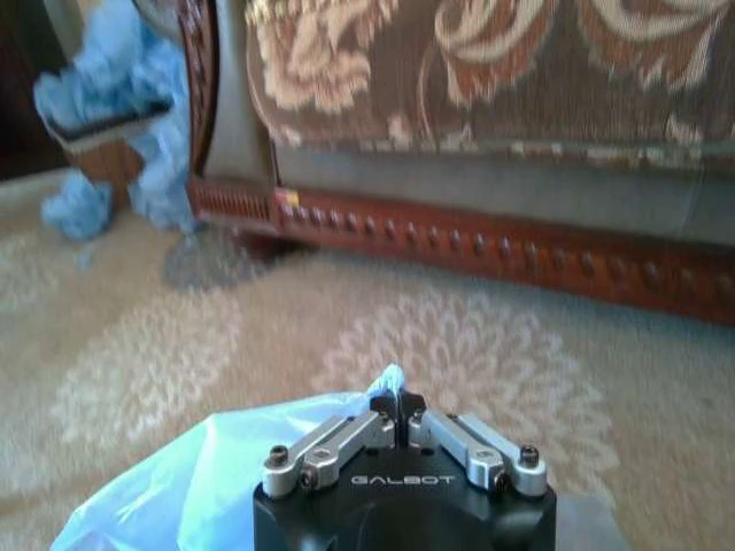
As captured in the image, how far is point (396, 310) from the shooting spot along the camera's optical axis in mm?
718

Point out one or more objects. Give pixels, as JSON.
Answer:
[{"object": "bag", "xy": [202, 487]}]

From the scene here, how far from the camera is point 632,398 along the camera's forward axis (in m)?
0.529

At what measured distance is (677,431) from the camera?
1.603 ft

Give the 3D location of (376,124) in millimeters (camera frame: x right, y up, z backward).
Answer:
(6, 167, -523)

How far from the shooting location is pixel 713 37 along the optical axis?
13.66 inches

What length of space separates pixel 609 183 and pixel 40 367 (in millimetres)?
995

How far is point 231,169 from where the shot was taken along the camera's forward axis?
782 mm

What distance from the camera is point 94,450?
0.569 metres

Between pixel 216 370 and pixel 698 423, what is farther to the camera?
pixel 216 370

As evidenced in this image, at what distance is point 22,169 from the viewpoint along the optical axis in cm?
157.6

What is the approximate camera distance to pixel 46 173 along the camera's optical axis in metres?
1.502

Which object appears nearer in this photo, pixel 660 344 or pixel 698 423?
pixel 698 423

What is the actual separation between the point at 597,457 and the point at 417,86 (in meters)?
0.427

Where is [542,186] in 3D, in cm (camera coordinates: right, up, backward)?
(24.5, 10.4, -53.4)

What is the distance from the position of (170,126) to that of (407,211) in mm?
755

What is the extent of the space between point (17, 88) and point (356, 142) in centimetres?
179.3

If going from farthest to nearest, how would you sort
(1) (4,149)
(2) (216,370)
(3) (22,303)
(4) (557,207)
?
(1) (4,149)
(3) (22,303)
(2) (216,370)
(4) (557,207)
